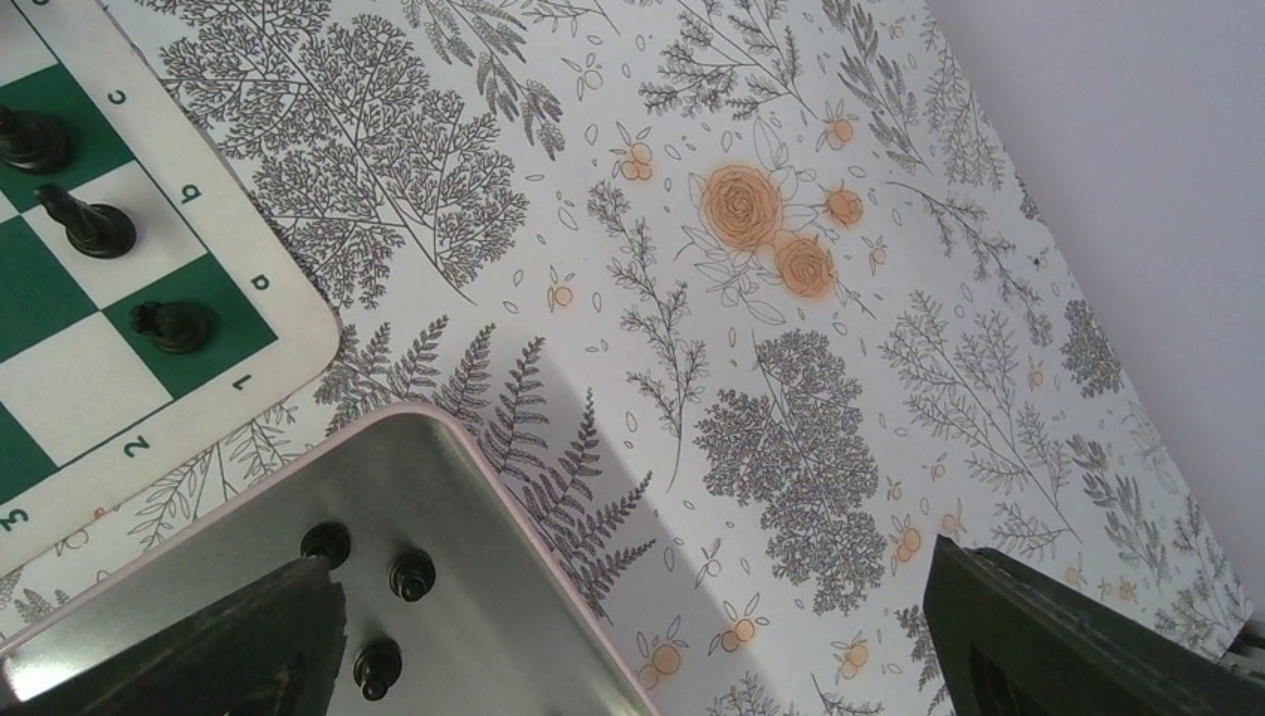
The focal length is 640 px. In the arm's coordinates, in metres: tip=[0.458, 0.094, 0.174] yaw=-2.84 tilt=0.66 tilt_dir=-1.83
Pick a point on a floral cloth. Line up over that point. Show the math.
Floral cloth: at (777, 373)
Going straight down, the gripper lands at: (521, 511)
Offset right in the image ≈ 0.124 m
Offset up in the image ≈ 0.049 m
Image right, in the arm's axes = (cos(yaw), sin(yaw)) = (cos(-2.84), sin(-2.84)) = (-0.955, -0.297)
Image up, in the arm's axes = (-sin(yaw), cos(yaw)) = (0.297, -0.955)
Move = offset right × image right + offset up × image up = 0.124 × (-0.955, -0.297) + 0.049 × (0.297, -0.955) = (-0.104, -0.084) m
New position = tip + move = (0.458, 0.094) + (-0.104, -0.084) = (0.354, 0.010) m
Distance to move = √((-0.104)² + (-0.084)²) = 0.134 m
Already lined up (within 0.02 m)? 0.134 ≥ 0.02, so no
